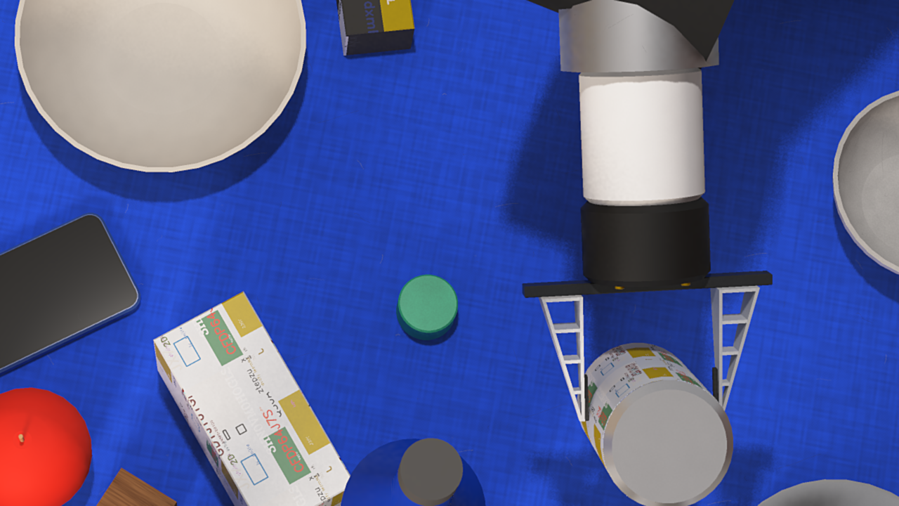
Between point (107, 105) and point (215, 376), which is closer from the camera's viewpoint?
point (215, 376)

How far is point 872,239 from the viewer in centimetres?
147.1

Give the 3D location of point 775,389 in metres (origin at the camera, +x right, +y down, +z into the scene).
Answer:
(0.203, 0.085, 1.449)

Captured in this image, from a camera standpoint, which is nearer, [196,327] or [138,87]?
[196,327]

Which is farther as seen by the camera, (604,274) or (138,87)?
(138,87)

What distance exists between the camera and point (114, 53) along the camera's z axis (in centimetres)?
146.7

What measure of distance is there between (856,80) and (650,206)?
380mm

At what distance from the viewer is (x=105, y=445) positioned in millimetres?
1403

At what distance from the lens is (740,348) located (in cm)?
121.3

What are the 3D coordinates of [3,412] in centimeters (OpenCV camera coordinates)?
(-25.6, 9.2, 133.8)

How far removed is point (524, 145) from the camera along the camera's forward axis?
147.9cm

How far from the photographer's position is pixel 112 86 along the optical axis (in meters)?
1.461

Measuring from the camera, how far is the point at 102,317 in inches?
55.73

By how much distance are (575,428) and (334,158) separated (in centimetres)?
22.7

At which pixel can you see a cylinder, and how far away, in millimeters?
[426,307], 1422 millimeters

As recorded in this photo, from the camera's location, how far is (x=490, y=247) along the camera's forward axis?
57.41 inches

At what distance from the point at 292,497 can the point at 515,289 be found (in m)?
0.217

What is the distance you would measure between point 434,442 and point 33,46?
0.461 m

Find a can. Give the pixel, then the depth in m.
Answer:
[656, 426], 1.162 m
